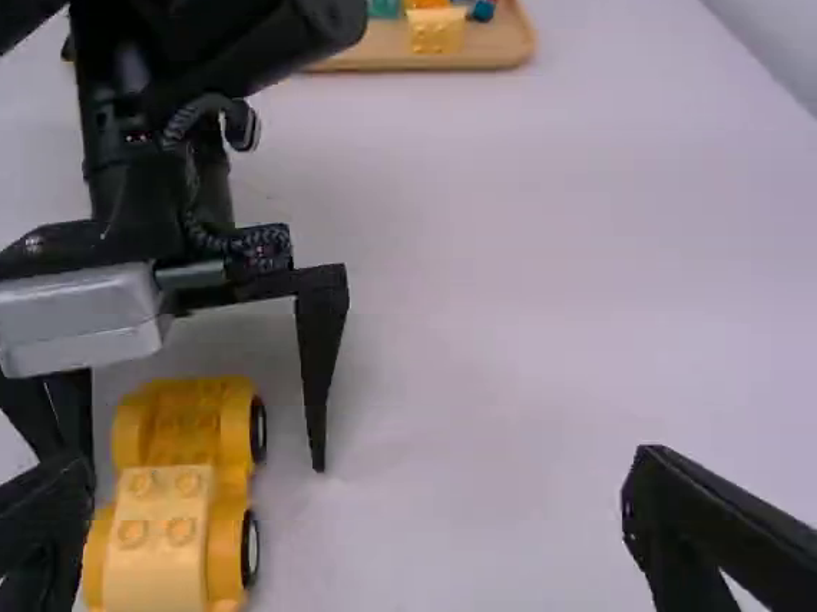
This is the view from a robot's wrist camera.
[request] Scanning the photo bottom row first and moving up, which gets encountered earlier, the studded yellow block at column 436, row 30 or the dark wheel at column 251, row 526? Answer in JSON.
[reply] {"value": "the dark wheel"}
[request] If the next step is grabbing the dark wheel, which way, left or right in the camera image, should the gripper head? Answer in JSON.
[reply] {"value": "left"}
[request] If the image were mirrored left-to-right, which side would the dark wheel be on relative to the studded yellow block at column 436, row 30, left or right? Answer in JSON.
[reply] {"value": "right"}
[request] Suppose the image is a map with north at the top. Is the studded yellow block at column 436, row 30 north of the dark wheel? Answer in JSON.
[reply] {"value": "yes"}
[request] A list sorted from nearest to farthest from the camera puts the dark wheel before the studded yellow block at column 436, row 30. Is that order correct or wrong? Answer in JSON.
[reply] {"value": "correct"}
